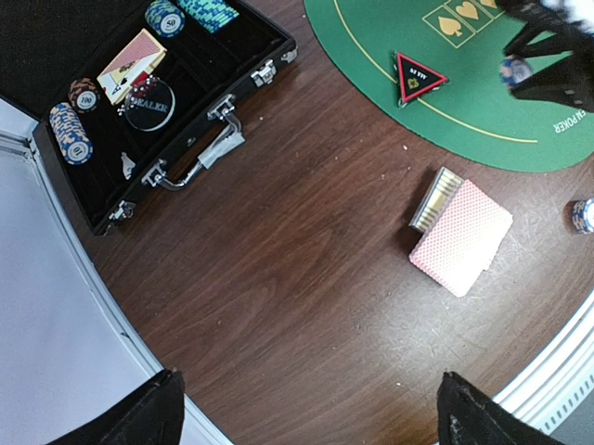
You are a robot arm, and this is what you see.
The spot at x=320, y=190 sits 30.7 centimeters from the camera.
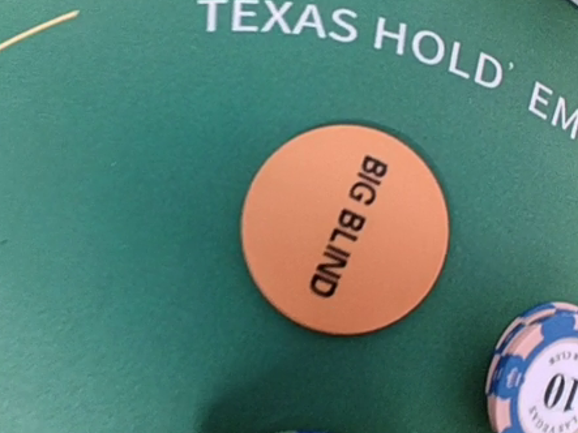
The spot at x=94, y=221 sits 10.2 centimeters from the camera.
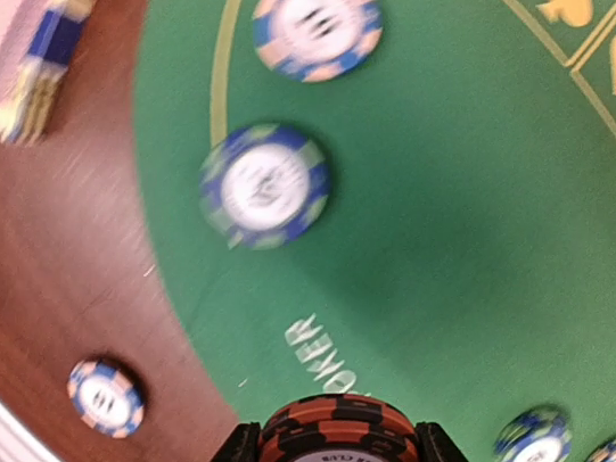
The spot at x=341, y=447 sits 7.4 centimeters from the camera.
